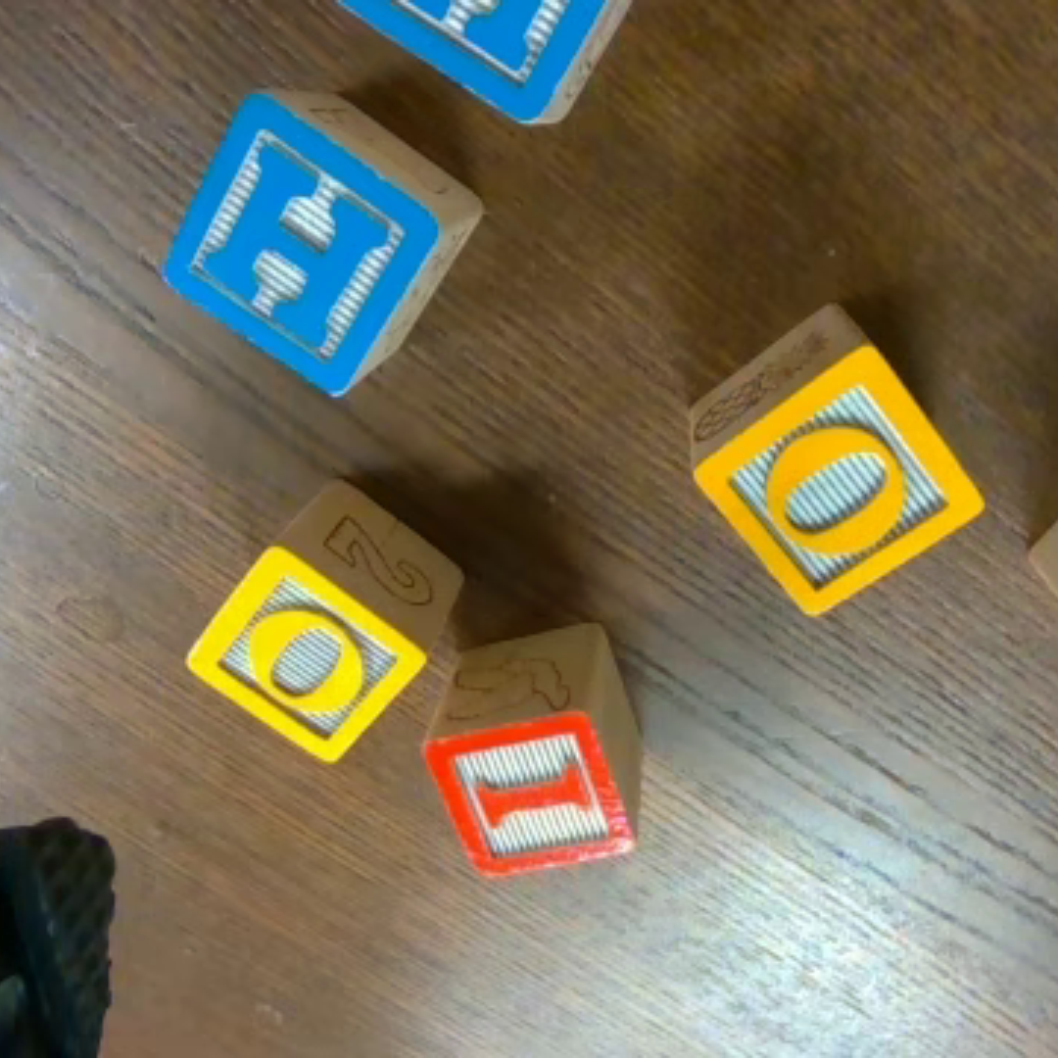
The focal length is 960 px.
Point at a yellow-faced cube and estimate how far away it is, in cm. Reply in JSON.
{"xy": [830, 474], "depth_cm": 13.2}
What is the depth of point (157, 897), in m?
0.219
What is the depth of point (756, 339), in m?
0.155
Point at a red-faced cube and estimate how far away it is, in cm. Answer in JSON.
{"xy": [536, 747], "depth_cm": 15.6}
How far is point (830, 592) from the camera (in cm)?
13.9
